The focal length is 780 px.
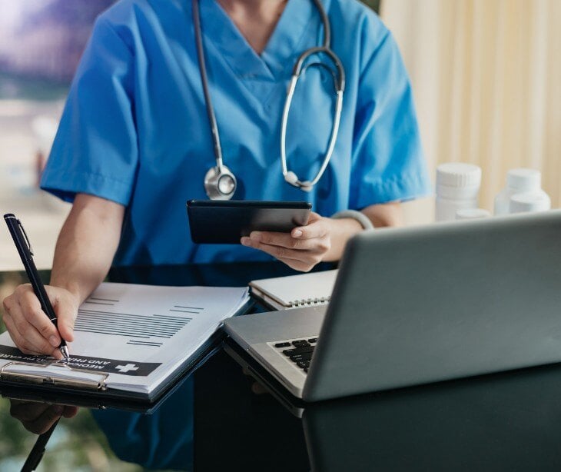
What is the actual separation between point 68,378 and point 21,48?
66.1 inches

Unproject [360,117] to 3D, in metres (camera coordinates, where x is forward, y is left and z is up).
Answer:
(1.36, -0.14, 0.21)

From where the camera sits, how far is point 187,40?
1.26m

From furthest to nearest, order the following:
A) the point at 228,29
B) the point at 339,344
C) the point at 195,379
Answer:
the point at 228,29 > the point at 195,379 > the point at 339,344

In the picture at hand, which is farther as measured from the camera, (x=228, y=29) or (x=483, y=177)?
(x=483, y=177)

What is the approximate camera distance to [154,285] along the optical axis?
1036mm

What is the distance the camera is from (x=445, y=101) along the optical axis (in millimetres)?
2217

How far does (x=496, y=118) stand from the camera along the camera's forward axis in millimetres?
2104

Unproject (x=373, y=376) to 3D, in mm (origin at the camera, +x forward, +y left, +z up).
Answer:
(656, -78, -118)

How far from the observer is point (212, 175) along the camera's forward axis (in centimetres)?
121

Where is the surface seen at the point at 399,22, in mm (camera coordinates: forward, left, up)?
(2146, -327, 588)

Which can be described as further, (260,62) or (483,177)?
(483,177)

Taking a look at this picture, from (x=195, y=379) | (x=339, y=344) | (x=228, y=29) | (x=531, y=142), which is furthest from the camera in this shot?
(x=531, y=142)

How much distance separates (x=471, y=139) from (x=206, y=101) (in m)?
1.14

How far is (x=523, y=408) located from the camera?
2.16 ft

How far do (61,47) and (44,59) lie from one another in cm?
6

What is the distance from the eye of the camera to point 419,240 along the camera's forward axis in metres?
0.57

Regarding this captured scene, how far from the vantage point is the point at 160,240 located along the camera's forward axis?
1288mm

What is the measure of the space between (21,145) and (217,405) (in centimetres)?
171

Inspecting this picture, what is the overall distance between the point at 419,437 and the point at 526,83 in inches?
63.1

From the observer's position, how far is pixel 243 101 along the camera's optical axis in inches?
50.1

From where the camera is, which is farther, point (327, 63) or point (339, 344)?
point (327, 63)

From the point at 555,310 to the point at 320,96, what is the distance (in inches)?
28.3
